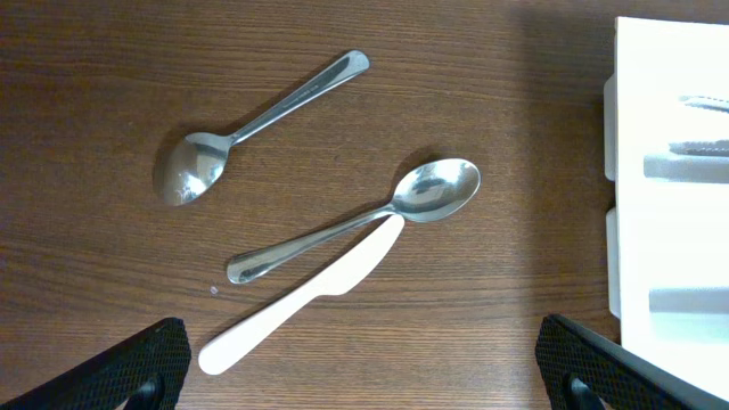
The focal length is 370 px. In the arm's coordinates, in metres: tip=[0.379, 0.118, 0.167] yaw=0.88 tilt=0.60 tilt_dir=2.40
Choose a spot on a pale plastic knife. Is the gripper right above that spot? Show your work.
Pale plastic knife: at (335, 280)
Where the gripper would land: (356, 285)
Offset right in the picture ≈ -0.016 m
Offset up in the picture ≈ 0.004 m
Picture right, in the arm's axes = (cos(yaw), sin(yaw)) = (cos(0.88), sin(0.88)) = (0.637, 0.771)
Picture up, in the arm's axes = (-sin(yaw), cos(yaw)) = (-0.771, 0.637)
Move = offset right · picture right + offset up · picture up = -0.016 · (0.637, 0.771) + 0.004 · (-0.771, 0.637) = (-0.013, -0.010) m
New position = tip + move = (0.379, 0.118) + (-0.013, -0.010) = (0.366, 0.108) m
Length of the move = √((-0.013)² + (-0.010)²) = 0.016 m
Lined up (within 0.02 m)? 0.016 < 0.02, so yes
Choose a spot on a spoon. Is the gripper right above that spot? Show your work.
Spoon: at (436, 188)
Where the gripper would land: (356, 285)
Offset right in the picture ≈ 0.059 m
Offset up in the picture ≈ 0.072 m
Picture right, in the arm's axes = (cos(yaw), sin(yaw)) = (cos(0.88), sin(0.88)) = (0.637, 0.771)
Picture up, in the arm's axes = (-sin(yaw), cos(yaw)) = (-0.771, 0.637)
Move = offset right · picture right + offset up · picture up = 0.059 · (0.637, 0.771) + 0.072 · (-0.771, 0.637) = (-0.018, 0.091) m
New position = tip + move = (0.379, 0.118) + (-0.018, 0.091) = (0.361, 0.209) m
Length of the move = √((-0.018)² + 0.091²) = 0.093 m
Lined up (within 0.02 m)? 0.093 ≥ 0.02, so no
